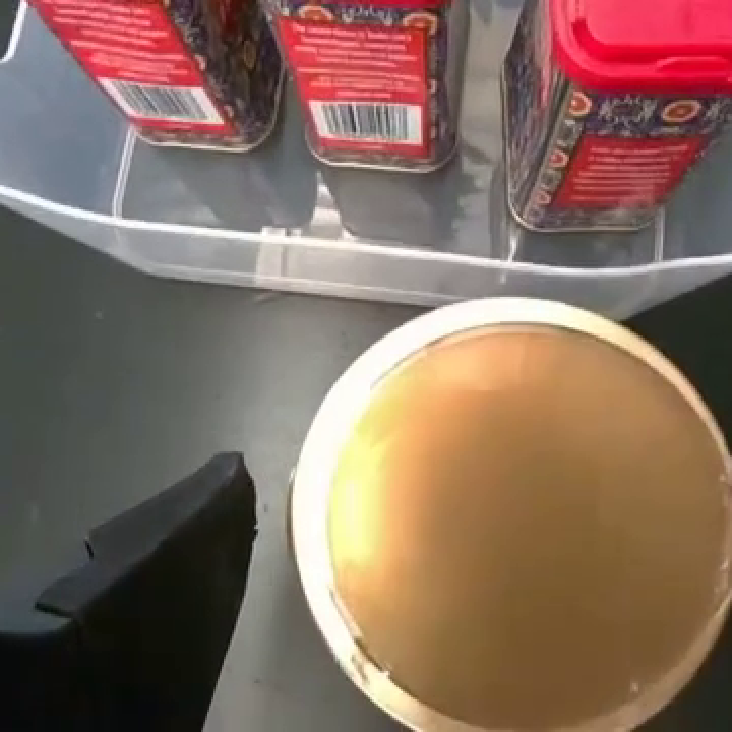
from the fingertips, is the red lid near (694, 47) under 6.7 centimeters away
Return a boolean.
false
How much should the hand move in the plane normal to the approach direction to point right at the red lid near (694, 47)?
4.4 centimeters right, 7.1 centimeters up
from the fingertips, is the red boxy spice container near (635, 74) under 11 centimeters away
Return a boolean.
true
